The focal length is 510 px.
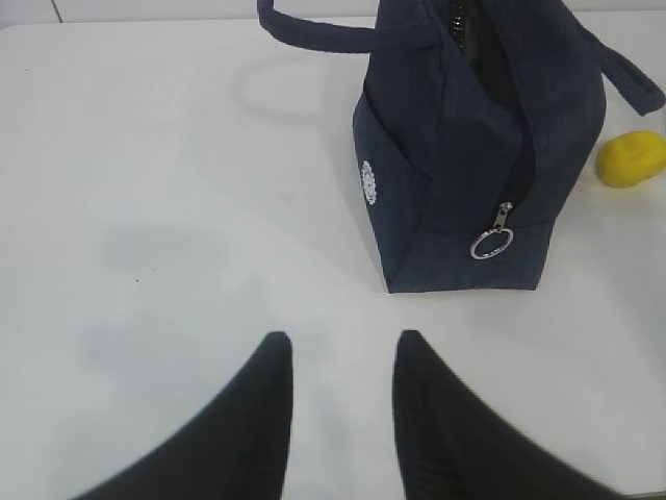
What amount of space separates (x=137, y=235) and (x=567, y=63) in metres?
0.35

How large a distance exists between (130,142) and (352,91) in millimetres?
238

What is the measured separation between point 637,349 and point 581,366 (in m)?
0.05

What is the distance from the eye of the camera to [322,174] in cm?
49.3

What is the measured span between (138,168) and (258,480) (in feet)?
1.51

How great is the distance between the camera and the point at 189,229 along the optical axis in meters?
0.45

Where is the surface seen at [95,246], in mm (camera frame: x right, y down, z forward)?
(-202, 11, 439)

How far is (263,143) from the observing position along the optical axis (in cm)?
51.5

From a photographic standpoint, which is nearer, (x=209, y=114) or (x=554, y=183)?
(x=554, y=183)

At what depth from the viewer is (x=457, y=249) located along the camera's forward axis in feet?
1.21

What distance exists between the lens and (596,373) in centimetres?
38.6

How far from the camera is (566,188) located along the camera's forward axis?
336mm

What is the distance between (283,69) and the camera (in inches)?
22.96

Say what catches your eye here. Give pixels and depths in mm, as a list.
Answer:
- white round emblem (367, 182): 411 mm
- bag (468, 157): 313 mm

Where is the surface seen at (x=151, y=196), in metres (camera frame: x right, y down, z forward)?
(-0.167, -0.034, 0.472)

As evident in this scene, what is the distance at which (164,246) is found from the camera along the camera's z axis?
1.446 ft

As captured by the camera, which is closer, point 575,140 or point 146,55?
point 575,140
